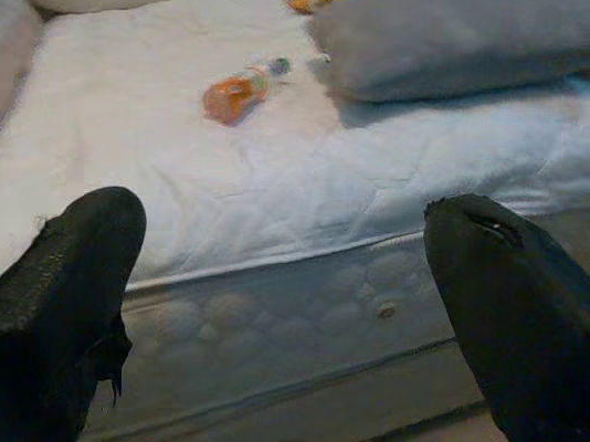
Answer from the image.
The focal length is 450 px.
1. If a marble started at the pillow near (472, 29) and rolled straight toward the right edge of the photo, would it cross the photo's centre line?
no
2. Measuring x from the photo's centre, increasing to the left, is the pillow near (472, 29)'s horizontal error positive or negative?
negative
